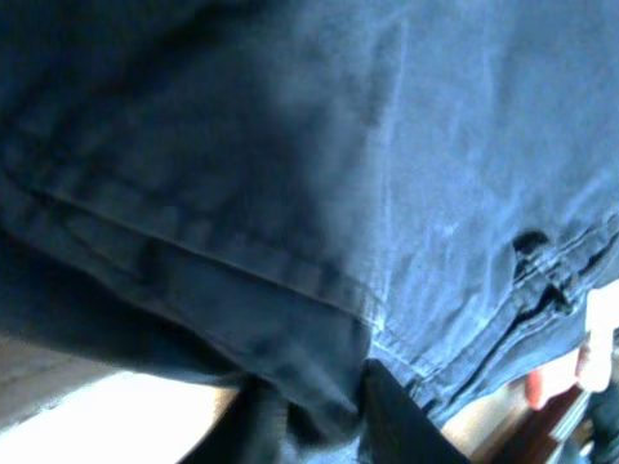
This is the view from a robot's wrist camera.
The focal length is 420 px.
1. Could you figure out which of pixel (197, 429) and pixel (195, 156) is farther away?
pixel (197, 429)
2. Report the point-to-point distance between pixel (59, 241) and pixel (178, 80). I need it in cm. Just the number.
3.4
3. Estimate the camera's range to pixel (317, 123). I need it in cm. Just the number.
9.2
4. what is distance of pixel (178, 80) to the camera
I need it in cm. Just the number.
7.3
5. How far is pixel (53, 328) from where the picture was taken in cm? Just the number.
7.4
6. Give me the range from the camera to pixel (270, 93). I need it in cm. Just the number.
8.3
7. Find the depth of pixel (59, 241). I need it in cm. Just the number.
7.2
